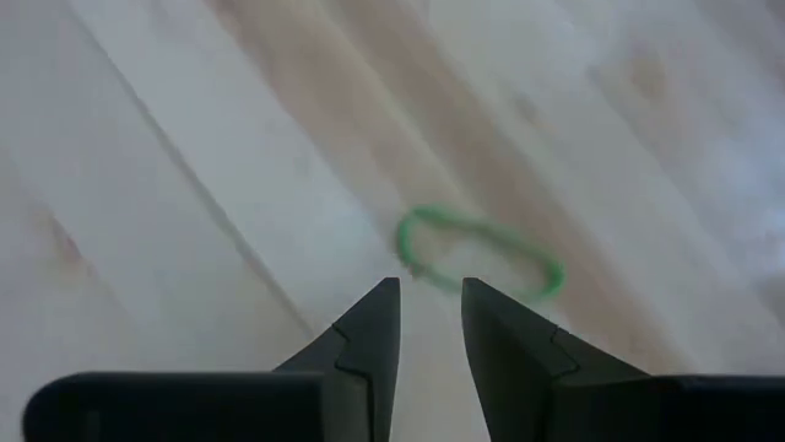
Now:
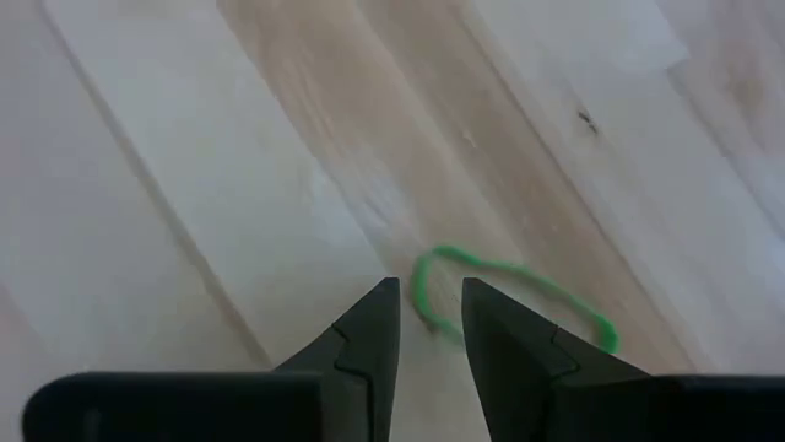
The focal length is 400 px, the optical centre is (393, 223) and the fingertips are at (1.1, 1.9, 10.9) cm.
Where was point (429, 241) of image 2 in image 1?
[407, 204]
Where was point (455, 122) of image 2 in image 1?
[420, 114]
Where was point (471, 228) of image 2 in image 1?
[440, 193]
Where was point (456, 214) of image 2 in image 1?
[427, 182]
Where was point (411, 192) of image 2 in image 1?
[389, 167]
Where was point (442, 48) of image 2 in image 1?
[404, 55]
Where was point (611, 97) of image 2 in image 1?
[545, 92]
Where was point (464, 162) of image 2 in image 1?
[429, 143]
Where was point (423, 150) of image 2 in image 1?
[396, 135]
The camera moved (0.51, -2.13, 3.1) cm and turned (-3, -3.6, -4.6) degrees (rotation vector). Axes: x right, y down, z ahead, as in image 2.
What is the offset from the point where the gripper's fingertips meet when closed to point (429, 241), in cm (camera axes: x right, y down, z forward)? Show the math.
Same point in image 1: (407, 204)
Lens distortion: small
Corrected for the turn = (407, 204) rotated by (3, 3.6, 4.6) degrees = (435, 185)
Shift in y = 185 - 241 = -56 px
Pixels from centre = 185 - 223 = -38 px
Depth = (focal length * move down - pixels from centre * move ahead) / shift = (400 * (-2.13) - (-38) * 3.1) / (-56) = (-852 - (-117.8)) / (-56) = -734.2 / (-56) = 13.1 cm
Right of the camera = (x - centre x) * depth / focal length = (429 - 393) * 13.1 / 400 = 1.2 cm
Down from the camera = (y - centre y) * depth / focal length = (241 - 223) * 13.1 / 400 = 0.6 cm
Offset = (right, down, depth) - fingertips = (1.2, 0.6, 13.1) - (1.1, 1.9, 10.9) = (0.1, -1.3, 2.2) cm
Between the fingers? no
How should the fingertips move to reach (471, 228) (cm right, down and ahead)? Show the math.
Same point in image 1: (440, 193)
Lens distortion: small
Corrected for the turn = (440, 193) rotated by (3, 3.6, 4.6) degrees = (469, 176)
Shift in y = 176 - 228 = -52 px
Pixels from centre = 176 - 223 = -47 px
Depth = (focal length * move down - pixels from centre * move ahead) / shift = (400 * (-2.13) - (-47) * 3.1) / (-52) = (-852 - (-145.7)) / (-52) = -706.3 / (-52) = 13.6 cm
Right of the camera = (x - centre x) * depth / focal length = (471 - 393) * 13.6 / 400 = 2.7 cm
Down from the camera = (y - centre y) * depth / focal length = (228 - 223) * 13.6 / 400 = 0.2 cm
Offset = (right, down, depth) - fingertips = (2.7, 0.2, 13.6) - (1.1, 1.9, 10.9) = (1.6, -1.7, 2.7) cm
Between the fingers? no
